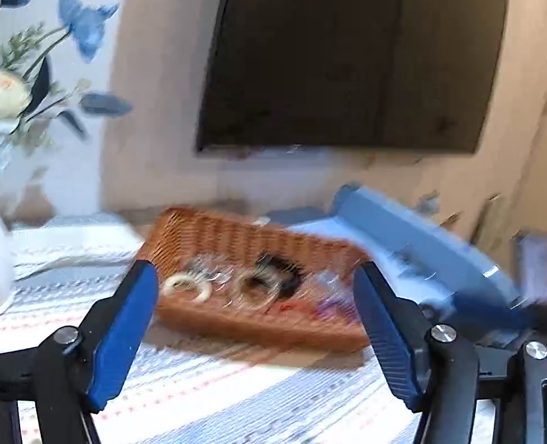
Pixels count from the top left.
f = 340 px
1. how far between pixel (120, 147) and pixel (97, 370)
Answer in centimetres. Answer in JSON.
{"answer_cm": 40.7}
2. Check whether the distance from the camera to pixel (120, 147) is below 70 centimetres. Answer in JSON.
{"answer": true}
3. Guess how far pixel (97, 370) is from the lens. Answer in centimetres. Answer in JSON.
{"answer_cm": 6.9}
4. Please report the distance between the lens and pixel (7, 343). Answer in centimetres. Answer in JSON.
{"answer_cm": 25.1}
5. Which is nearer to us in this shot, pixel (473, 67) or pixel (410, 75)? Answer in JSON.
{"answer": "pixel (410, 75)"}
6. Estimate the real-world distance between pixel (400, 7) and pixel (424, 139). Answer in centimetres. Answer in JSON.
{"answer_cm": 30.7}
7. what is distance of pixel (424, 139) to the camera
Answer in centimetres. Answer in JSON.
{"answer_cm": 67.7}
8. Using depth, how far is pixel (473, 67) from pixel (410, 75) (centimetres)? Answer in JSON.
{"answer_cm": 32.5}
